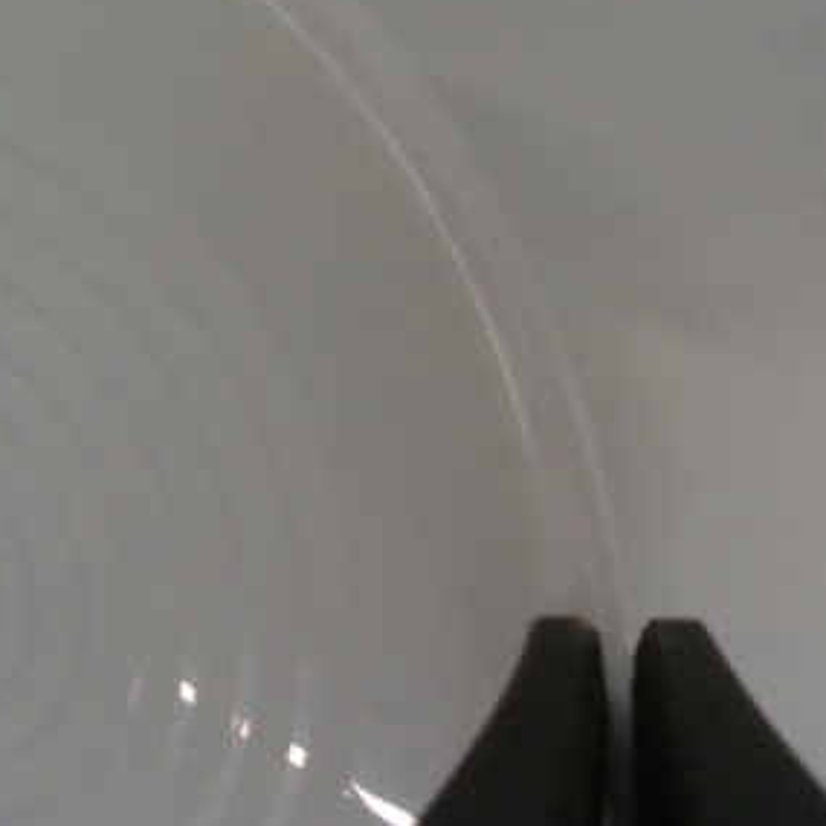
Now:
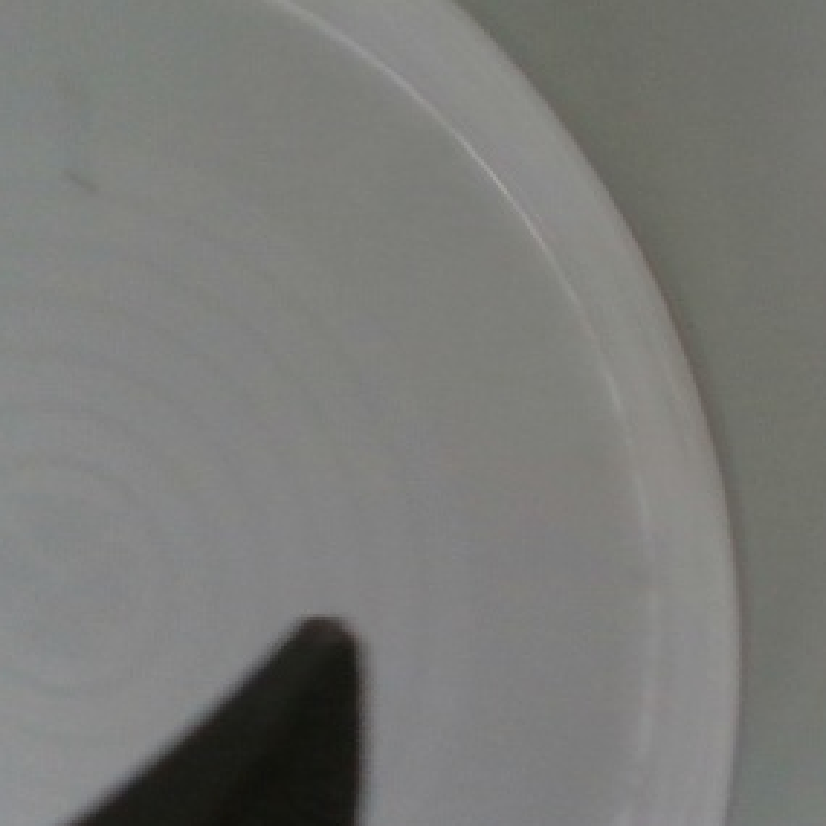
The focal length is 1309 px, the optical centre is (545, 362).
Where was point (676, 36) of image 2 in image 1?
[507, 205]
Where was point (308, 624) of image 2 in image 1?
on the gripper
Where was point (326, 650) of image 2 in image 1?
on the gripper
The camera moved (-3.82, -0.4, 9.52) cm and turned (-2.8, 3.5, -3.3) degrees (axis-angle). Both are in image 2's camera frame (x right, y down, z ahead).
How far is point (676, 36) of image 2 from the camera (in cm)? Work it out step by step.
Same point in image 1: (507, 205)
Lens distortion: small
With the camera's turn undone = (507, 205) rotated by (2.8, -3.5, 3.3) degrees = (437, 135)
Parallax in x = 437 - 676 = -239 px
Pixels from centre = 437 - 545 = -108 px
Depth = (focal length · move right - pixels from centre · move ahead) / parallax = (1309 · (-3.82) - (-108) · 9.52) / (-239) = (-5000.38 - (-1028.16)) / (-239) = -3972.22 / (-239) = 16.6 cm
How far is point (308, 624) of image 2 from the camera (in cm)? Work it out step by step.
Same point in image 1: it moves with the camera, so can't triangulate
Depth by eye ≈ 11.2 cm
